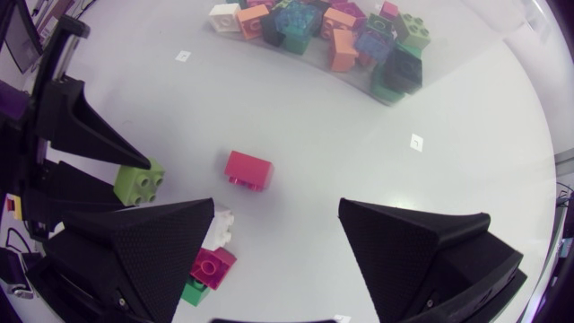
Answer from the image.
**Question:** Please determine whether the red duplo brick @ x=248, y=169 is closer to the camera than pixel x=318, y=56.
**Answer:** Yes

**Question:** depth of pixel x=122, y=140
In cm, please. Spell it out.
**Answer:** Ten centimetres

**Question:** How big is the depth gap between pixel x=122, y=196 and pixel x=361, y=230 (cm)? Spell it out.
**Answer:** Three centimetres

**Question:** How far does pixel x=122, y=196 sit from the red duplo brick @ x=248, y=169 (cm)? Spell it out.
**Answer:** Ten centimetres

